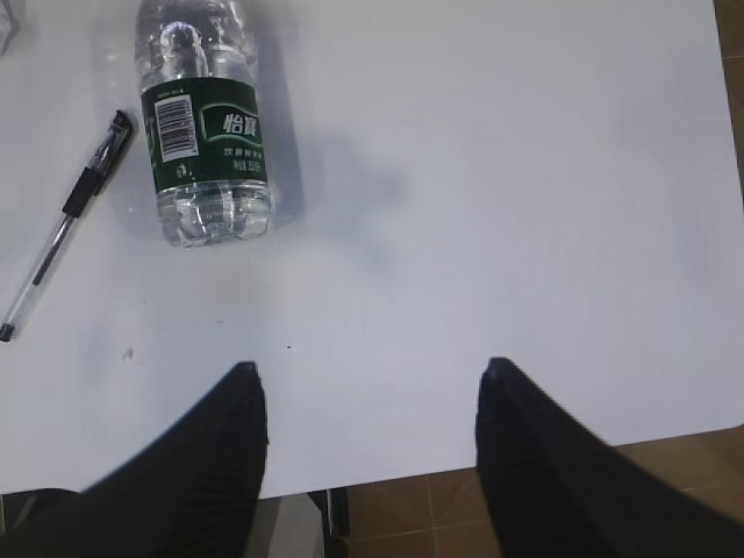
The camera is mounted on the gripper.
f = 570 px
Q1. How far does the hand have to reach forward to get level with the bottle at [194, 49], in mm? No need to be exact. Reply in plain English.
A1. 218 mm along the approach axis.

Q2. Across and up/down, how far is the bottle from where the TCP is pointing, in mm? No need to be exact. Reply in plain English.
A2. Move 85 mm left and 48 mm up.

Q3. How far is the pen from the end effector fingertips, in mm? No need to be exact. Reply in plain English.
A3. About 283 mm.

